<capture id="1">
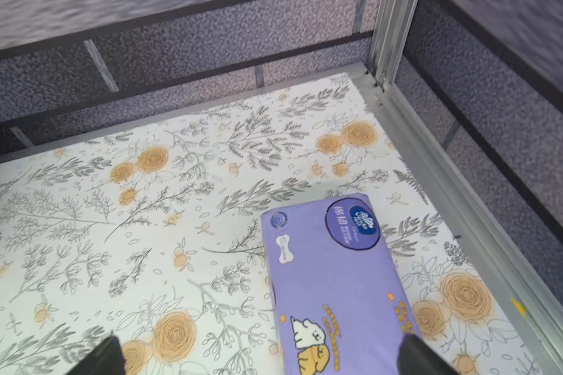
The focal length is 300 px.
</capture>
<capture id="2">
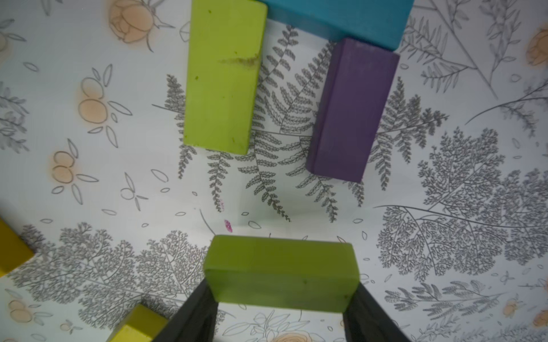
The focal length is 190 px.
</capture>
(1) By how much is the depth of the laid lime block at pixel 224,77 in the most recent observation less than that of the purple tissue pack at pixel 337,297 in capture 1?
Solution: 12.7 cm.
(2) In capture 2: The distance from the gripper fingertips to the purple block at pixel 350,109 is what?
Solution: Roughly 8.6 cm.
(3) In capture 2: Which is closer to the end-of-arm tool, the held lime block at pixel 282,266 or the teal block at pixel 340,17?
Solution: The held lime block.
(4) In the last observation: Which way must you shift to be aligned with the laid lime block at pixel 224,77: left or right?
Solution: Left.
